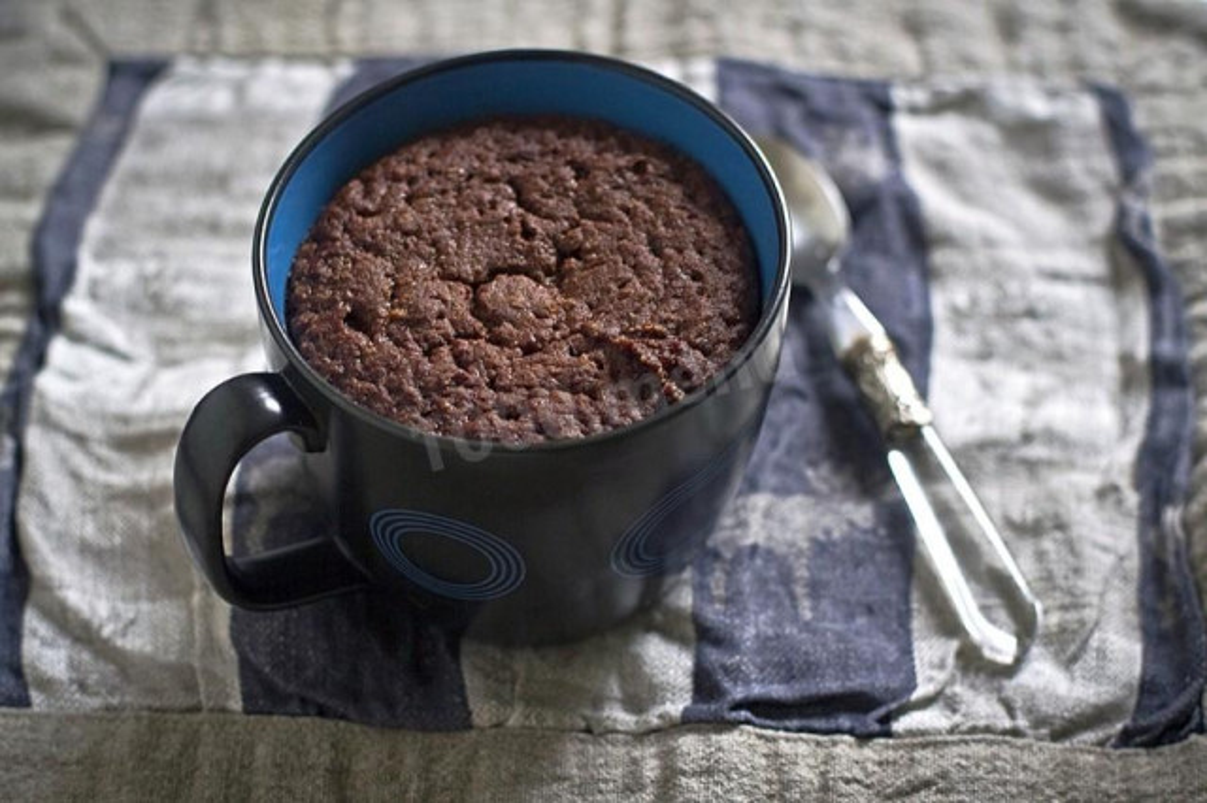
Estimate how far from the lens the mug rim at column 496, row 443 is.
(A) 7 centimeters (B) 3 centimeters (C) 33 centimeters (D) 15 centimeters
Answer:
C
Could you tell me how far apart the metal spoon at column 896, row 409 and the chocolate mug cake at column 525, row 281 really are?
(A) 6 centimeters (B) 9 centimeters
Answer:
B
Could you estimate how far the chocolate mug cake is from the camera?
(A) 36 centimeters (B) 18 centimeters (C) 9 centimeters
Answer:
A
